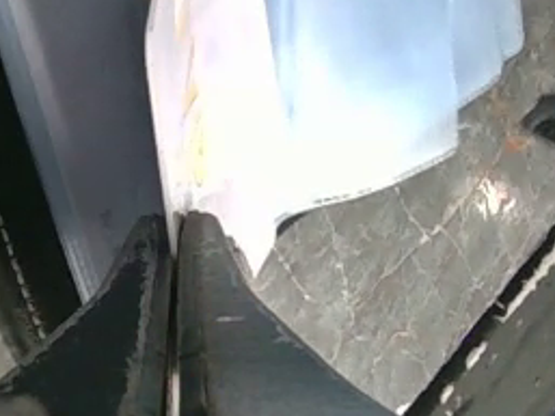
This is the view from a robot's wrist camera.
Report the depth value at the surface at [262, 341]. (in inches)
Approximately 3.8 inches.

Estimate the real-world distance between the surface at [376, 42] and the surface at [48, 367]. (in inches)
Approximately 5.1 inches.

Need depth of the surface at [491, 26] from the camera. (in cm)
Approximately 22.5 centimetres.

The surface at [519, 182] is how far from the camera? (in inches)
Approximately 11.2 inches.

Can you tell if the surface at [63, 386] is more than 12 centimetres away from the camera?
No.

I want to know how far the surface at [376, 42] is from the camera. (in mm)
Approximately 198 millimetres.

